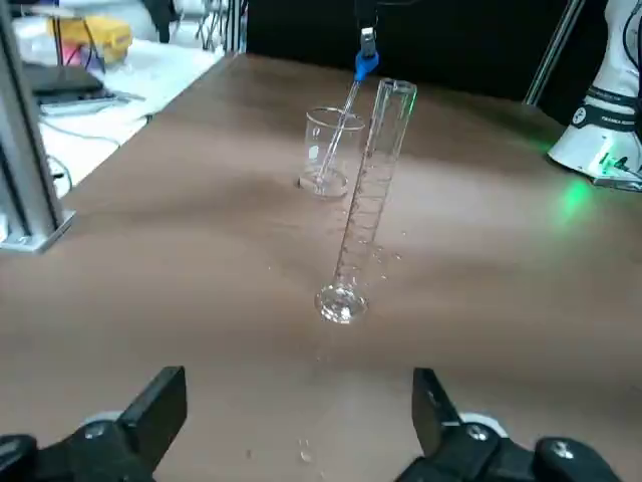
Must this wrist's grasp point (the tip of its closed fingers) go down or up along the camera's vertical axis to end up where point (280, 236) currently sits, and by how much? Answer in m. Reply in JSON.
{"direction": "up", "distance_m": 0.065}

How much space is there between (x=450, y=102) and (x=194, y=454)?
4.417 feet

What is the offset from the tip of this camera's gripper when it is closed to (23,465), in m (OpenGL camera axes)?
(-0.062, 0.000, 0.066)

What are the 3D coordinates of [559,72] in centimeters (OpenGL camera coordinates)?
(86.3, 63.4, -140.6)

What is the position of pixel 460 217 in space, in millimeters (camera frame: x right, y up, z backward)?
(235, 50, -662)

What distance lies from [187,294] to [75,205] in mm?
239

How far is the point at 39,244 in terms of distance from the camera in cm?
44.0

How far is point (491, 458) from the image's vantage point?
87 mm

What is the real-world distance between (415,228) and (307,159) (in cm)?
21.7

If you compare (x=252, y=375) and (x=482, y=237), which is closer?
(x=252, y=375)

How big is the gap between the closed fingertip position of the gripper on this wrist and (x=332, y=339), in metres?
0.250

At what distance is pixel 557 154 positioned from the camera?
0.963 metres

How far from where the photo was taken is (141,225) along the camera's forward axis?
0.511 m

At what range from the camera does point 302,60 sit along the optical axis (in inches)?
58.03

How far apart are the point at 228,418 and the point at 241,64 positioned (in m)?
1.283

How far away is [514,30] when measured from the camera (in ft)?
4.585

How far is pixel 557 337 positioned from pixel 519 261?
151 mm

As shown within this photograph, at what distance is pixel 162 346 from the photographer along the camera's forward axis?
1.194ft

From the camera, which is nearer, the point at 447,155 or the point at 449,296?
the point at 449,296

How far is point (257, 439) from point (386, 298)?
8.77 inches

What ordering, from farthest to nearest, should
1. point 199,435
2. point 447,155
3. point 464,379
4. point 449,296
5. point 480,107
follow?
point 480,107, point 447,155, point 449,296, point 464,379, point 199,435

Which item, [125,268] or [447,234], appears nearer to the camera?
[125,268]

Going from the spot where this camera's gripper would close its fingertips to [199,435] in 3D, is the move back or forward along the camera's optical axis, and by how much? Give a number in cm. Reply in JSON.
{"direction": "forward", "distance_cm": 14.8}

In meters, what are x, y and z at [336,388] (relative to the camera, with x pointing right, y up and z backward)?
(0.013, -0.130, -0.356)

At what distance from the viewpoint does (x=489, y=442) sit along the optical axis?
0.302ft

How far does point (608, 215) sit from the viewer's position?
0.762 meters

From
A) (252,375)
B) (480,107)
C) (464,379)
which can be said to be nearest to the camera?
(252,375)
